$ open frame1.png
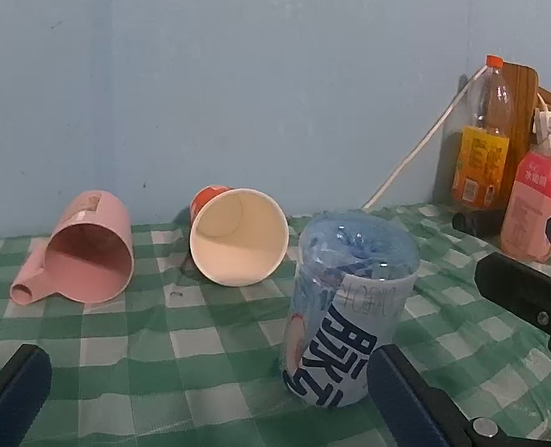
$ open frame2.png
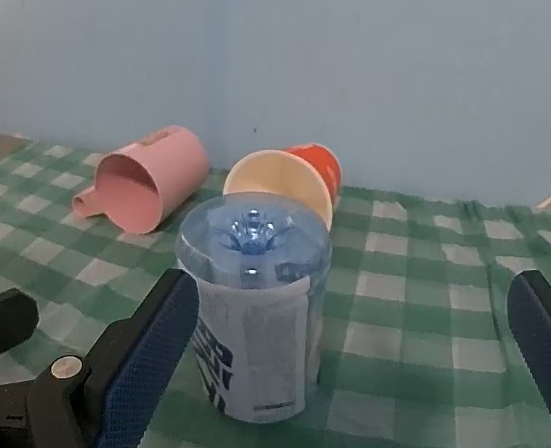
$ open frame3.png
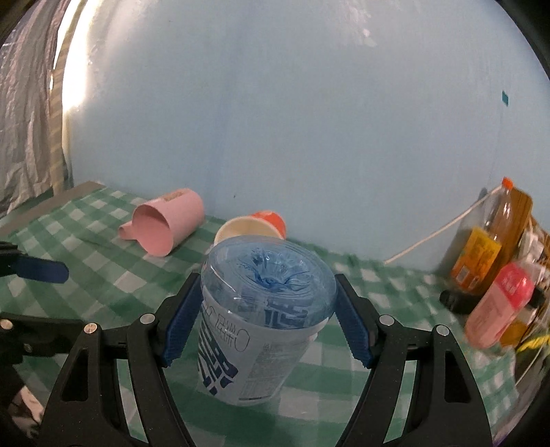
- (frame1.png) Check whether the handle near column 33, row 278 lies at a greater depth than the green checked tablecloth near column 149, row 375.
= yes
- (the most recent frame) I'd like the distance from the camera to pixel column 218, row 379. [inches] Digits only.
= 3.9
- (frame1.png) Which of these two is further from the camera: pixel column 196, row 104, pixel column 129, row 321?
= pixel column 196, row 104
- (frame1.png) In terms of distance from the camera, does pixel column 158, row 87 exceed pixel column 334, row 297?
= yes
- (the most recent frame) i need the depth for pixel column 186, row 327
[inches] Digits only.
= 3.3
